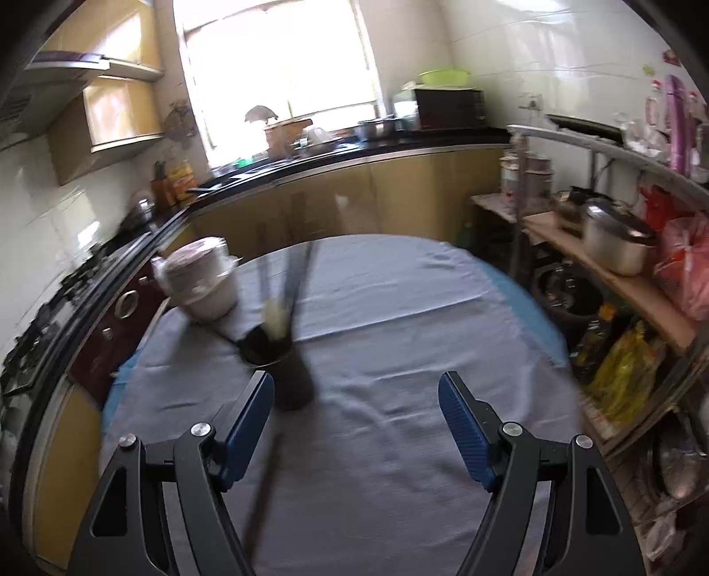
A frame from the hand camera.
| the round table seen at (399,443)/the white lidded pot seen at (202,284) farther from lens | the white lidded pot |
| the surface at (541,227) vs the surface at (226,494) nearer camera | the surface at (226,494) |
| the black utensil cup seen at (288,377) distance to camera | 31 cm |
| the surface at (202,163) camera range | 137 cm |
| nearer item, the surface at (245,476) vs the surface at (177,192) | the surface at (245,476) |
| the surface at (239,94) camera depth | 122 cm |
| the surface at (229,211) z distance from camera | 110 cm |
